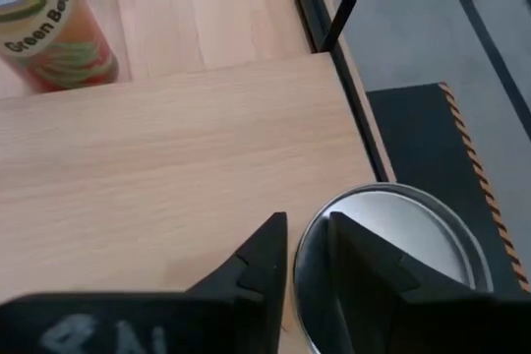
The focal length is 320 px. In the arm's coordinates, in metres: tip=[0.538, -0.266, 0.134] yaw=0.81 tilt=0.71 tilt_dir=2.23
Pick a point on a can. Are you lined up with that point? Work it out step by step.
Can: pixel (43, 34)
Going straight down, the gripper lands at: (278, 258)
Error right in the image: about -0.141 m
Error up in the image: about 0.116 m
Image right, in the arm's axes = (cos(yaw), sin(yaw)) = (cos(0.81), sin(0.81)) = (0.689, 0.724)
Image up, in the arm's axes = (-sin(yaw), cos(yaw)) = (-0.724, 0.689)
Move = error right * image right + error up * image up = -0.141 * (0.689, 0.724) + 0.116 * (-0.724, 0.689) = (-0.181, -0.022) m
Goal = tip + move = (0.538, -0.266) + (-0.181, -0.022) = (0.357, -0.288) m
Length of the move = sqrt((-0.181)^2 + (-0.022)^2) = 0.182 m
Lined up (within 0.02 m)? 0.182 >= 0.02, so no
